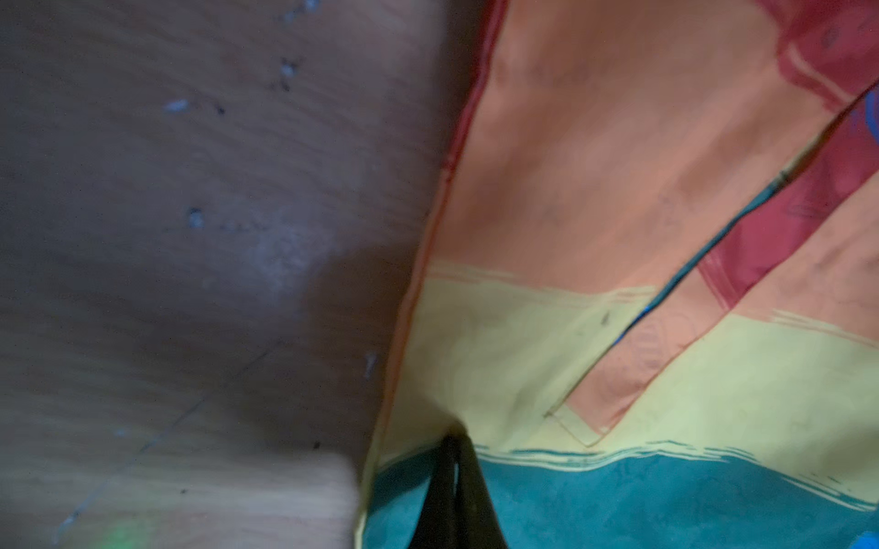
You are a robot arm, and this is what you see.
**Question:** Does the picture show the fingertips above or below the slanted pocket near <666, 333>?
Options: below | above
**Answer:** below

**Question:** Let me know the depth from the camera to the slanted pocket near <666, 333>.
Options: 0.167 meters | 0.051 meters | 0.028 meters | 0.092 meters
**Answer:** 0.092 meters

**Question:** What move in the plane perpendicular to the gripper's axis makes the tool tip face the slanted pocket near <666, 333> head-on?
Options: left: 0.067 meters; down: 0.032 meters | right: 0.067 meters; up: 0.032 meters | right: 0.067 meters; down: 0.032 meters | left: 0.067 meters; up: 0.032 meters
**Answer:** right: 0.067 meters; up: 0.032 meters

